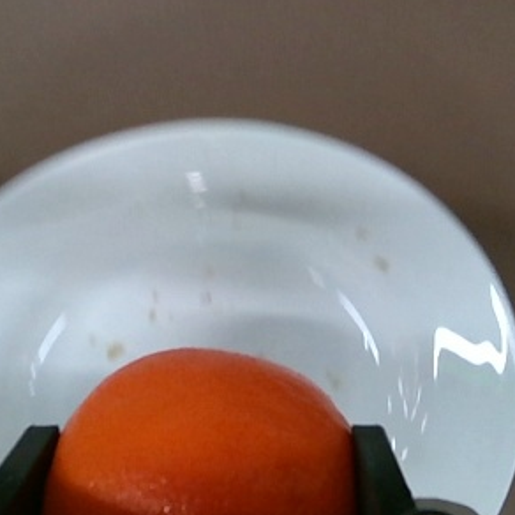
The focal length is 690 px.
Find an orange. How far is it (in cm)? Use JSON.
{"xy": [200, 462], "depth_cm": 12.7}
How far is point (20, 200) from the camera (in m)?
0.209
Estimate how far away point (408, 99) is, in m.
0.249
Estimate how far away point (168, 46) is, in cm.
23.4
